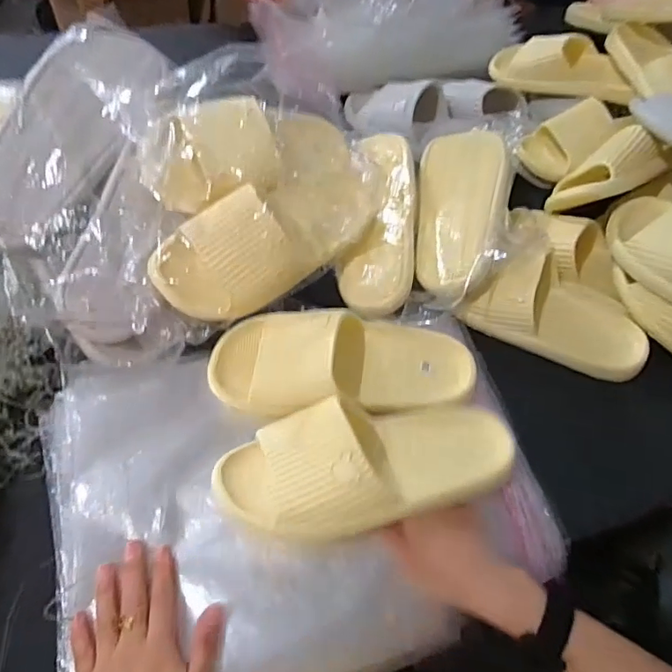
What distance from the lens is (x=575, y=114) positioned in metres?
0.743

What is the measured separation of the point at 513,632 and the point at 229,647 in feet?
0.702

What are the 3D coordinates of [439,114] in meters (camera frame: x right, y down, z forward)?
(0.159, -0.337, 0.811)

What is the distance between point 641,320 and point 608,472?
0.184 metres

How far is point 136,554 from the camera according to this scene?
41.2cm

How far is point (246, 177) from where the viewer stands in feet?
1.652

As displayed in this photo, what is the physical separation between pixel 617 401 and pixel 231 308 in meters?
0.444

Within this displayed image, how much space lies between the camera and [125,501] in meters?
0.431

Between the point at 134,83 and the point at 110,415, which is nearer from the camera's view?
the point at 110,415

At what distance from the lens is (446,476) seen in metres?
0.430

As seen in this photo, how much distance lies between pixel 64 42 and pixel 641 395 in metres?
0.727

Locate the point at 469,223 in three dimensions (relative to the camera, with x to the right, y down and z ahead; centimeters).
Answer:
(15.1, -12.4, 58.3)

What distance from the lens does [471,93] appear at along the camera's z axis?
0.786 meters

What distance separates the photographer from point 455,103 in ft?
2.616

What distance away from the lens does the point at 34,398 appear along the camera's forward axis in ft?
1.615

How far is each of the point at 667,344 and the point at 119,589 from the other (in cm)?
60.8

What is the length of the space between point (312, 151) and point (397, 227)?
0.138m

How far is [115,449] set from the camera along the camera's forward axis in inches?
17.58

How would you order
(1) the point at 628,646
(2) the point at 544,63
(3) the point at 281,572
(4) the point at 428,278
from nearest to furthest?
(1) the point at 628,646
(3) the point at 281,572
(4) the point at 428,278
(2) the point at 544,63

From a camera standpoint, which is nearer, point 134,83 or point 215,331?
point 215,331

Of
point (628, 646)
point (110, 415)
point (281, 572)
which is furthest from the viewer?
point (110, 415)

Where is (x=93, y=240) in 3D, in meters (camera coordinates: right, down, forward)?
(-0.226, -0.087, 0.489)

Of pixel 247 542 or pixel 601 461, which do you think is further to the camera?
pixel 601 461
